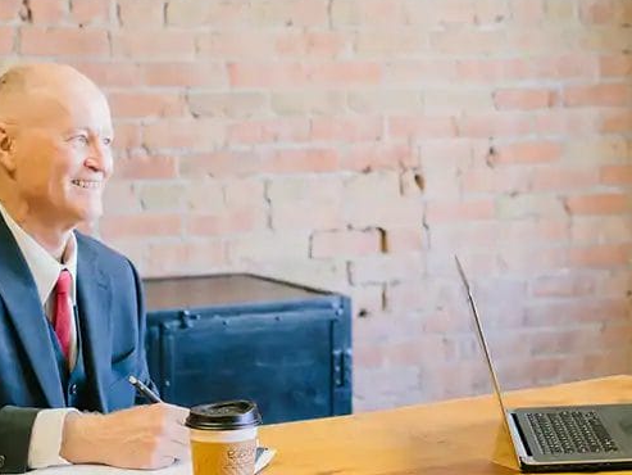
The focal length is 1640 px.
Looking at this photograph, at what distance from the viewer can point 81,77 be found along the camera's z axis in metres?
2.89

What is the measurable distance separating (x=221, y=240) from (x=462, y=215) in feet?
2.58

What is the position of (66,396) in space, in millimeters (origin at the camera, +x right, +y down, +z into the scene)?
(-411, 261, 2750)

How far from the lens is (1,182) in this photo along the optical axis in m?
2.81

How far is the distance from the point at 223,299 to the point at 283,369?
23 centimetres

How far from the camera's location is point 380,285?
188 inches

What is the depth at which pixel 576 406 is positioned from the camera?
8.86 ft

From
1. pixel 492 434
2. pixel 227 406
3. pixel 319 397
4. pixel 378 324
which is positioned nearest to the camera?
pixel 227 406

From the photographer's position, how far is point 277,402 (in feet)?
13.0

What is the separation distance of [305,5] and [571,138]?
1.01m

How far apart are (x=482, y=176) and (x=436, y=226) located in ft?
0.74

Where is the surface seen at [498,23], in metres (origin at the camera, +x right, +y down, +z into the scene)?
(0.55, -0.64, 4.90)

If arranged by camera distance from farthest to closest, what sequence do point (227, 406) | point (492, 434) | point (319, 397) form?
point (319, 397) > point (492, 434) > point (227, 406)

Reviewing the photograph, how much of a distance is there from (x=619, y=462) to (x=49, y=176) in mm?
1066

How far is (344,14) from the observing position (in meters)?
4.64

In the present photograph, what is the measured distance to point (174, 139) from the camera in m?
4.45

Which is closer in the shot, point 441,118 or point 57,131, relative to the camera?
point 57,131

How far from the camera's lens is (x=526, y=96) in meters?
4.97

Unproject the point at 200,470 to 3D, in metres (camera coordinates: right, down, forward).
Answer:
(-0.15, 0.29, 2.11)

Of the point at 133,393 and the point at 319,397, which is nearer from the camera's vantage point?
the point at 133,393

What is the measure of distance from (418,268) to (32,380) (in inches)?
90.1

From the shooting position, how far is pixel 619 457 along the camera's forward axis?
2.36 metres

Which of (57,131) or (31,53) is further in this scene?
(31,53)
